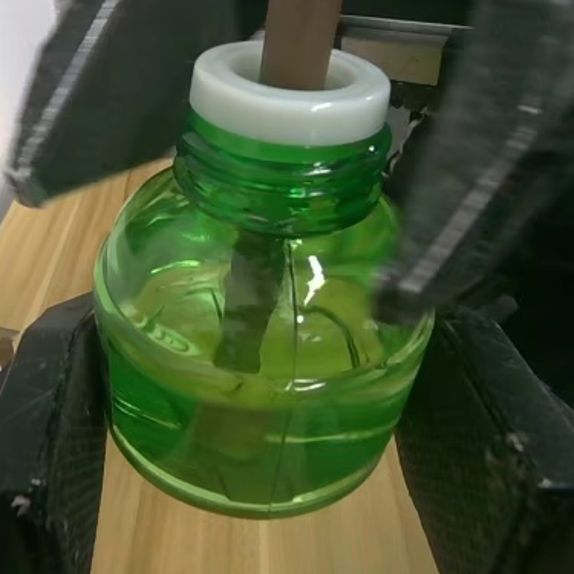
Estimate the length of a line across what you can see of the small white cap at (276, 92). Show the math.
Actual size ≈ 2.0 cm
Opposite edges: (191, 83), (387, 106)
Apparent size = √((387 - 191)² + (106 - 83)²) = 197 px
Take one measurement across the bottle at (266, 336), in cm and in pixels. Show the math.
Actual size ≈ 5.7 cm
Opposite edges: (228, 44), (290, 515)
Apparent size = √((290 - 228)² + (515 - 44)²) = 475 px
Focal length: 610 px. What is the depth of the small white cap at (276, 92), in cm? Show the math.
Depth = focal length · actual size / apparent size = 610 · 2.0 / 197 = 6.2 cm
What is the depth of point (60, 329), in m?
0.07
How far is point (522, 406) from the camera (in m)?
0.06
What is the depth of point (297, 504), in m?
0.07
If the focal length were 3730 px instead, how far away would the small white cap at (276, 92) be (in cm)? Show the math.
Depth = focal length · actual size / apparent size = 3730 · 2.0 / 197 = 37.9 cm
